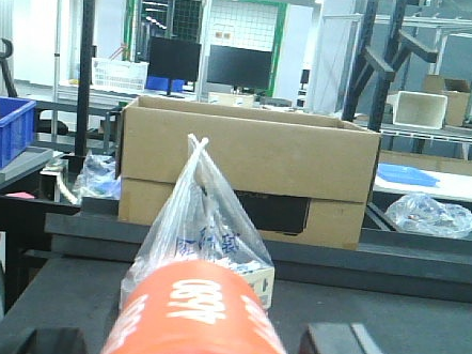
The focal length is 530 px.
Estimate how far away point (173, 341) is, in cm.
9.4
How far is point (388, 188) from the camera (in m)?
2.033
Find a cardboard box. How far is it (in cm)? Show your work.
Position in the image: (278, 157)
Edge pixels: (121, 155), (371, 187)
Apparent size = √((371 - 121)² + (187 - 155)²) = 252 px
Actual size ≈ 45.7 cm
Distance from the camera = focal length × actual size / apparent size = 530 × 45.7 / 252 = 96.1 cm
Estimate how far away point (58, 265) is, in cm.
95.9
